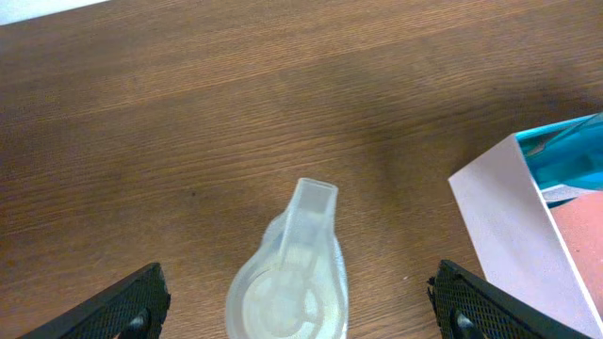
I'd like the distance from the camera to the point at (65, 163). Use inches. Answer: about 11.5 in
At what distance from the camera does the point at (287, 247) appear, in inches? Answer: about 3.5 in
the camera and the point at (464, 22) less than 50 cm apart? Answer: yep
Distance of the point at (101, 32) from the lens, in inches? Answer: about 13.4 in
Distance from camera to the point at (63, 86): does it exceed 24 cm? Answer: yep
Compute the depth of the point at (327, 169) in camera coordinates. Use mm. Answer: about 270 mm
